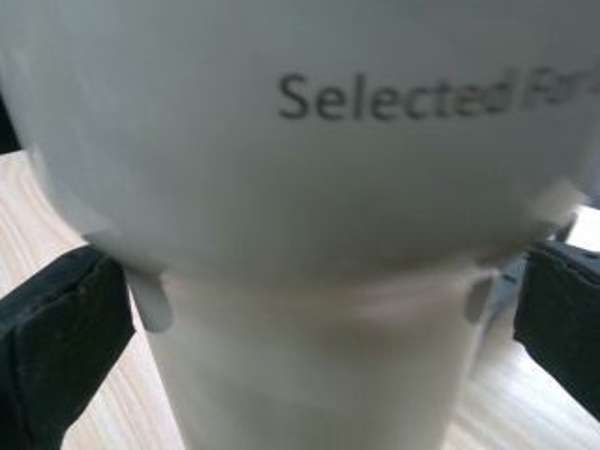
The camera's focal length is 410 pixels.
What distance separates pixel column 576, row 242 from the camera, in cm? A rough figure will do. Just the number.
31
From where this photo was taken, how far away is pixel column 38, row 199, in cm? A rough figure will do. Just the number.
36
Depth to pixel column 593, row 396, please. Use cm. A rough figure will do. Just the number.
8
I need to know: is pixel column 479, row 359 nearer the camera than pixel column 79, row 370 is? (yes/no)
No.
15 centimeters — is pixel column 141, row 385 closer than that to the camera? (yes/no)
No.
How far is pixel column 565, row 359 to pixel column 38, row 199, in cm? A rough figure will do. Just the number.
40
